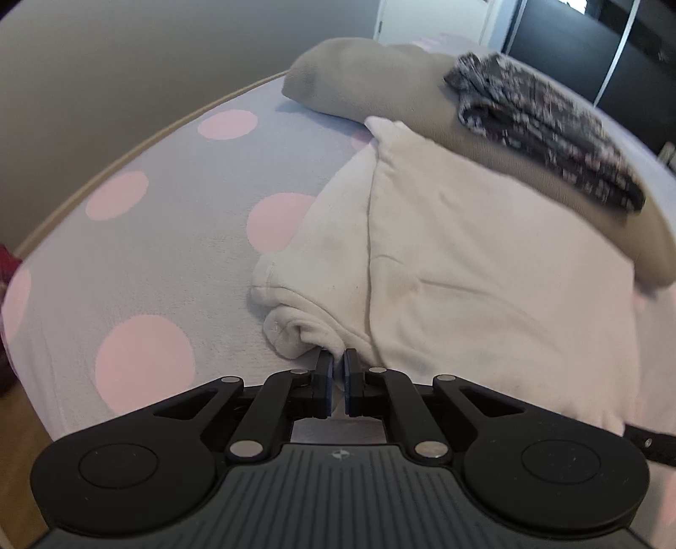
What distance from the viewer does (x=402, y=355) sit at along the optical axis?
6.38 inches

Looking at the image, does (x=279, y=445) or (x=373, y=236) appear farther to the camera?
(x=373, y=236)

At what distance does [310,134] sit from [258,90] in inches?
6.05

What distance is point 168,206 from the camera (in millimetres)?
239

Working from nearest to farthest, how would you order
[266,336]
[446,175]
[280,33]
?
[266,336] → [446,175] → [280,33]

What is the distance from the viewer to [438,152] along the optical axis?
0.879 feet

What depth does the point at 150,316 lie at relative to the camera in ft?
0.603

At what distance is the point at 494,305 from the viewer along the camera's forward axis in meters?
0.179

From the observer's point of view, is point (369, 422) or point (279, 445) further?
point (369, 422)

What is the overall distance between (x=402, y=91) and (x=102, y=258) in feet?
1.072

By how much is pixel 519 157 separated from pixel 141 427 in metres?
0.340

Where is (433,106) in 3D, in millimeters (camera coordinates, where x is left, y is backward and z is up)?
(-95, -277, 180)

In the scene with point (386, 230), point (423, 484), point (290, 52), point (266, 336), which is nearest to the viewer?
point (423, 484)

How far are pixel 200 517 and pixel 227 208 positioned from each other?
0.238 meters

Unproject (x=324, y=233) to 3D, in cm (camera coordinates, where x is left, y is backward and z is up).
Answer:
(1.0, -20.3, 3.2)

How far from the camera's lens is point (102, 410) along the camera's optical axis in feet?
0.474

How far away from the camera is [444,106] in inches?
10.88

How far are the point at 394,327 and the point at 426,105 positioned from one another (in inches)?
9.41

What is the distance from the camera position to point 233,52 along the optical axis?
3.553 ft

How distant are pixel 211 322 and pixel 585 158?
0.359m

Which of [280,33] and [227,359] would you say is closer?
[227,359]

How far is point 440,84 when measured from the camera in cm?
29.2

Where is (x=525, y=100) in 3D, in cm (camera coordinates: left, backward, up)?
(-18.9, -24.1, 18.6)
